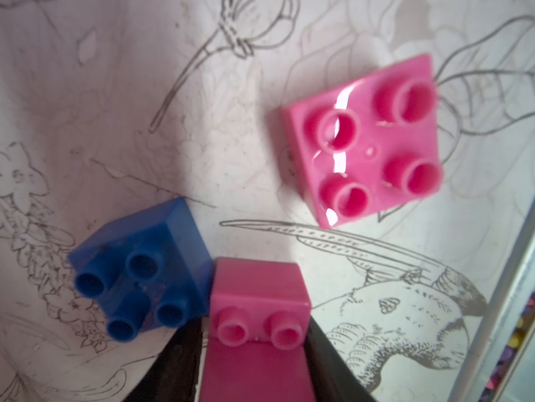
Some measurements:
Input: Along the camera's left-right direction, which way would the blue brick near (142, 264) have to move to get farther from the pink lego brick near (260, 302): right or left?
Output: left
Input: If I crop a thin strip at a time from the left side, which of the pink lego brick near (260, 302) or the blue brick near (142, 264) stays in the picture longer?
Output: the pink lego brick
